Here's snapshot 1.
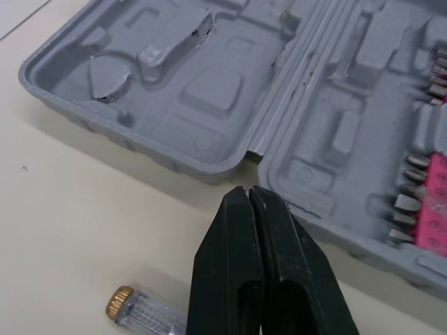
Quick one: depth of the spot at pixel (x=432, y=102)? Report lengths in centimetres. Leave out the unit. 14.2
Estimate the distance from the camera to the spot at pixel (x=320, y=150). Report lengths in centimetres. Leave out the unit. 13.3
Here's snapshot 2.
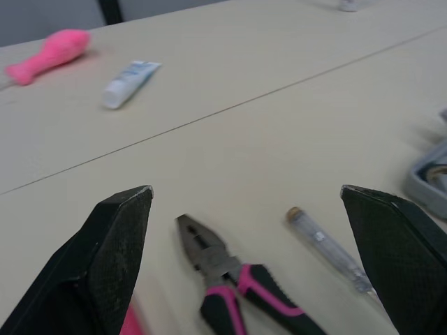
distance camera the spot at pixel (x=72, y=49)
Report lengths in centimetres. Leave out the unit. 40.5
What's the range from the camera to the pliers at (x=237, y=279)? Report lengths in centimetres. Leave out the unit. 16.6
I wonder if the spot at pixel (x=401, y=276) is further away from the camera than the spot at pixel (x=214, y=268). no
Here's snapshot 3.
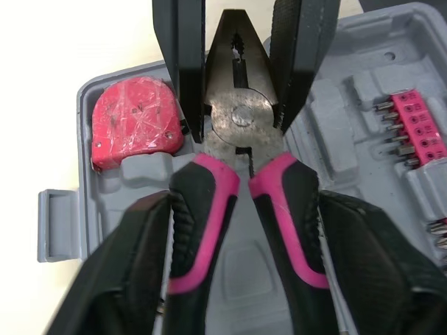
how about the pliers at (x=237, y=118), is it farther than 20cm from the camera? no
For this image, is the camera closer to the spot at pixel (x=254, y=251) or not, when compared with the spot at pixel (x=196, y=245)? no
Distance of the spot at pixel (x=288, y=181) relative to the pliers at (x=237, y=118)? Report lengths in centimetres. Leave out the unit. 2.7
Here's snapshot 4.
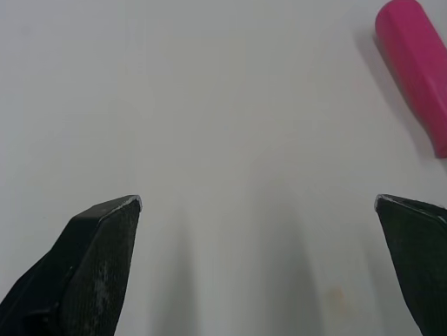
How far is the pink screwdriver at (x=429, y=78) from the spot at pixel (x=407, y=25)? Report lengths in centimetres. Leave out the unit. 3.1
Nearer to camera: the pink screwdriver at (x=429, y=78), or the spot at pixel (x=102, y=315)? spot at pixel (x=102, y=315)
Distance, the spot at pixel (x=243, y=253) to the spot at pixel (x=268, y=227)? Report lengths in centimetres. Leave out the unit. 1.5
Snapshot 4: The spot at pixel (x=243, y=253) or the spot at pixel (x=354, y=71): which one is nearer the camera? spot at pixel (x=243, y=253)
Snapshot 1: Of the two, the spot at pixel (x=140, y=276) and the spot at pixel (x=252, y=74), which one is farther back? spot at pixel (x=252, y=74)
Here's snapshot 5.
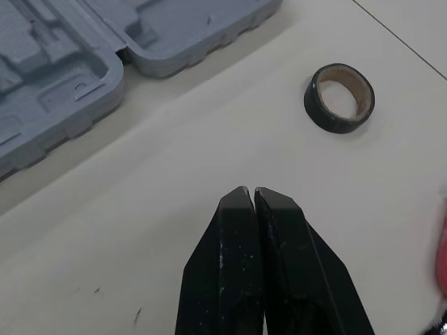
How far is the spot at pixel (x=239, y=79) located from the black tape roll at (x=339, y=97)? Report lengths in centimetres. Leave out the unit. 6.5
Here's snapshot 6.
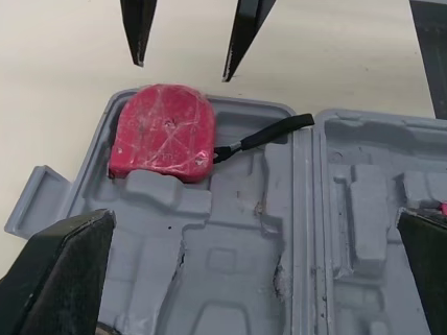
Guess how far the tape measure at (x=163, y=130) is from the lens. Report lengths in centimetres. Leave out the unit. 23.9
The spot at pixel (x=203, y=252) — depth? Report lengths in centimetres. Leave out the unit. 21.2
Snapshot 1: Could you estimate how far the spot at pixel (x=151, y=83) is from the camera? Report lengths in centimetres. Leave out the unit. 15.1
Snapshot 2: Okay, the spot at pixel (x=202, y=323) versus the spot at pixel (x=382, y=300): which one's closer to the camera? spot at pixel (x=382, y=300)
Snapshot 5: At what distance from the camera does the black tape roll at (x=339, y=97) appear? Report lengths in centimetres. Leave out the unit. 19.9
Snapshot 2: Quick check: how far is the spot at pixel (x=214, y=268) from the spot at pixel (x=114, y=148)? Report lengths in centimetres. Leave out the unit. 18.0
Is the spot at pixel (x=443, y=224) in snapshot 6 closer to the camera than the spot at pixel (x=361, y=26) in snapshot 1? yes
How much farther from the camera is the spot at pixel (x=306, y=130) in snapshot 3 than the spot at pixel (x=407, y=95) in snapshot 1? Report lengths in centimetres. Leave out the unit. 2.9
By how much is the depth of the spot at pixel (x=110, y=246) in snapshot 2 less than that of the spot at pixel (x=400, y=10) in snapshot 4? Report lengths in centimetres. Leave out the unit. 10.1
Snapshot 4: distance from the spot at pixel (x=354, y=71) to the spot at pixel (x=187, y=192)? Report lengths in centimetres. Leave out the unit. 10.6
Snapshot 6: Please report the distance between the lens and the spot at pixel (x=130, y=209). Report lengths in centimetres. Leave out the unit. 22.6
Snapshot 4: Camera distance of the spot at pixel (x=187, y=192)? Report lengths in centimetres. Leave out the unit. 15.1
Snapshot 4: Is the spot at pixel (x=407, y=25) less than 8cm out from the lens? no
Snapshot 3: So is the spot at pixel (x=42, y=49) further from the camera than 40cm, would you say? no
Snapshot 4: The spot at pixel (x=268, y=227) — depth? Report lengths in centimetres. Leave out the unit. 14.0
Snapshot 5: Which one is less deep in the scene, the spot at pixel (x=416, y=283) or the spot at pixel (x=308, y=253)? spot at pixel (x=308, y=253)
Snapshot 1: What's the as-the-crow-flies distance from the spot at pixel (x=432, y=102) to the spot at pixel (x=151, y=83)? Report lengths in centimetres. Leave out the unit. 15.0
